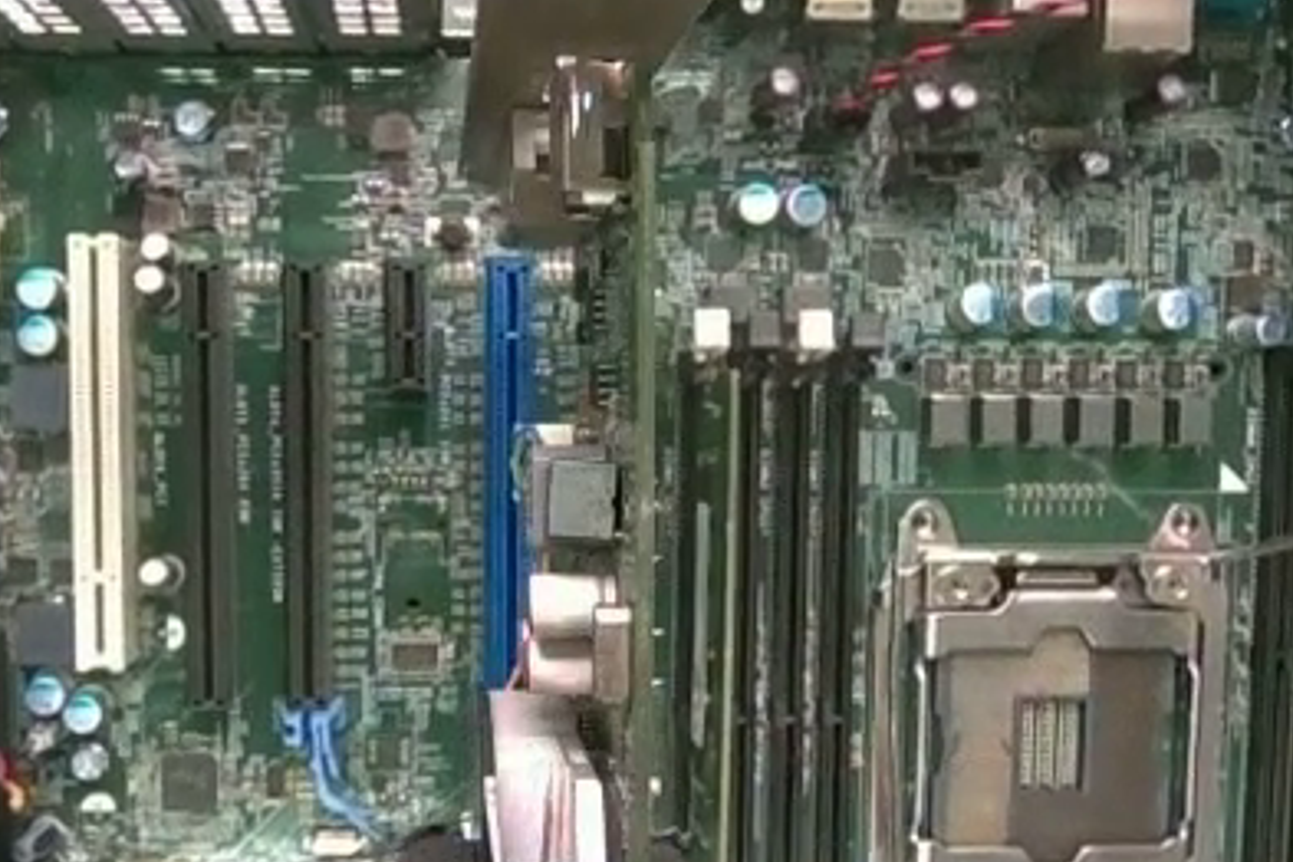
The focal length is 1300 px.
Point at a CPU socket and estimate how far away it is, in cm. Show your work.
Pixel: (1044, 781)
Endpoints: (874, 736), (1222, 740)
Span in pixels = sqrt((1222 - 874)^2 + (740 - 736)^2) = 348 px
Physical span ≈ 7.6 cm
Distance from the camera = focal length * physical span / span in pixels = 1300 * 7.6 / 348 = 28.4 cm
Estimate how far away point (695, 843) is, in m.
0.272
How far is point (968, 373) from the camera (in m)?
0.269
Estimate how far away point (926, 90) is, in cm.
25.4
